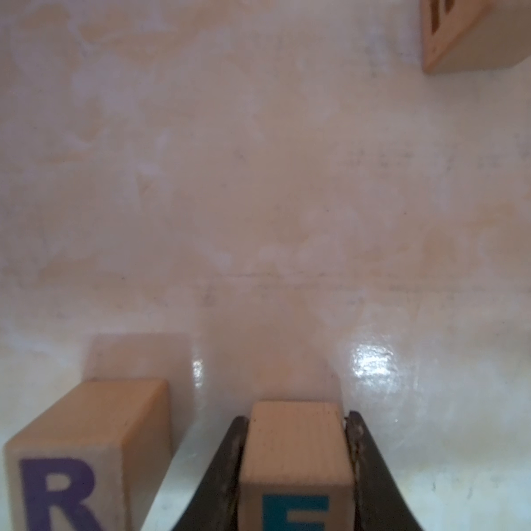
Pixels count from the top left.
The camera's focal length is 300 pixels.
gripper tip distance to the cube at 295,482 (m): 0.026
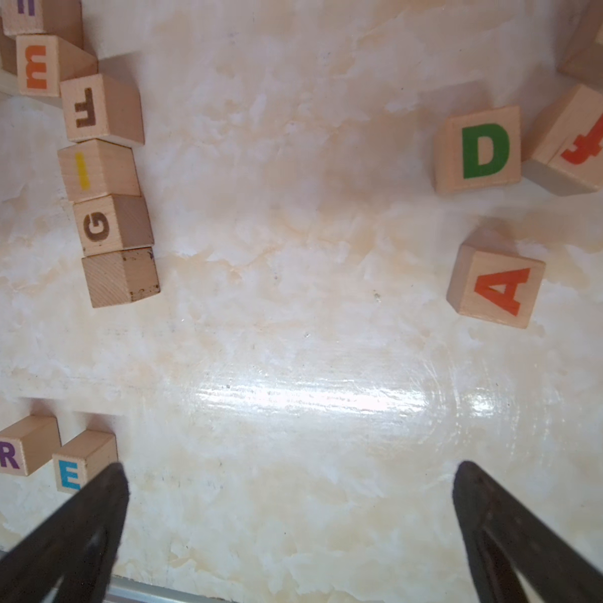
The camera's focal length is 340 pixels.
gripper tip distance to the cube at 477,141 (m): 0.147
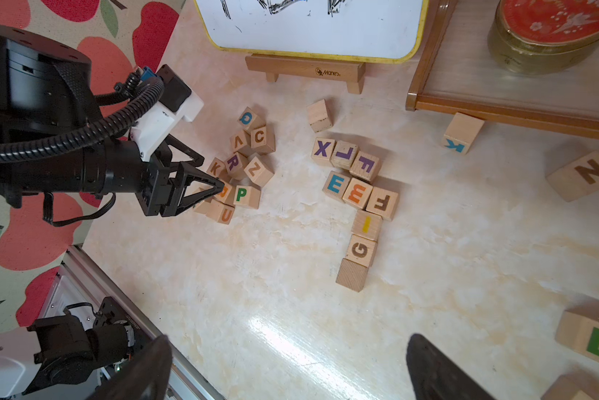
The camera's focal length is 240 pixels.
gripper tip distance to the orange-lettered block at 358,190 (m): 0.244
